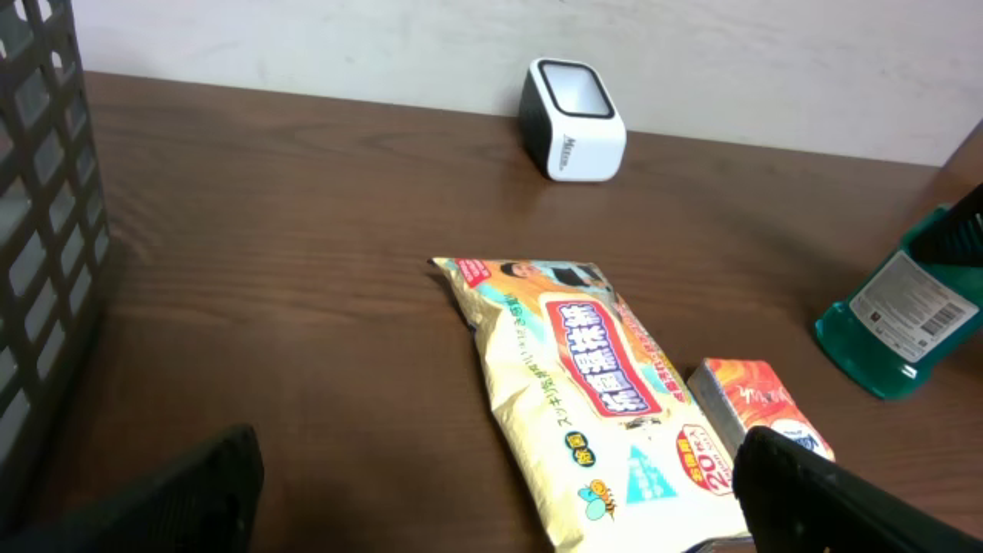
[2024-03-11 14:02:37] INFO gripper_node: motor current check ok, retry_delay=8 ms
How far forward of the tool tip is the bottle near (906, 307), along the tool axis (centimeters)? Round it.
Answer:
22
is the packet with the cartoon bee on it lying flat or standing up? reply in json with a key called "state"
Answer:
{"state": "lying flat"}
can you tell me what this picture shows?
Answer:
a brown wooden-looking surface with a colourful printed packet, a small red and white box, a teal bottle, a small white and black gadget and part of a lattice-sided basket, seen between dark gripper fingers.
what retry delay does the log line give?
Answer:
the log gives a retry delay of 8 ms.
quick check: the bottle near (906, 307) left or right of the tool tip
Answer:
right
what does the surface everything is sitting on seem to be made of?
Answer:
it looks like dark brown wood, or something with a wood-grain finish.
